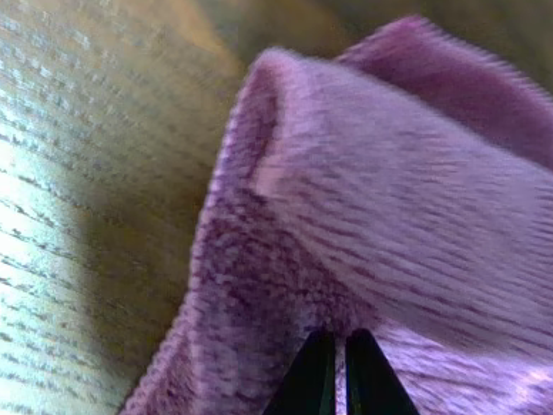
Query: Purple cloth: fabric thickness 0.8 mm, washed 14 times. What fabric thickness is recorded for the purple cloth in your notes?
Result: 0.8 mm
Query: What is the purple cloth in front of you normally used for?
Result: A cloth like this is normally used for wiping or drying things.
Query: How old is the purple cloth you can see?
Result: I can't tell how old the cloth is from a photo.
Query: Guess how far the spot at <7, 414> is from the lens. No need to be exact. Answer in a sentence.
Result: The camera is separated from the spot at <7, 414> by 0.09 metres.
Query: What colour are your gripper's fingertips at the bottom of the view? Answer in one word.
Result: Black
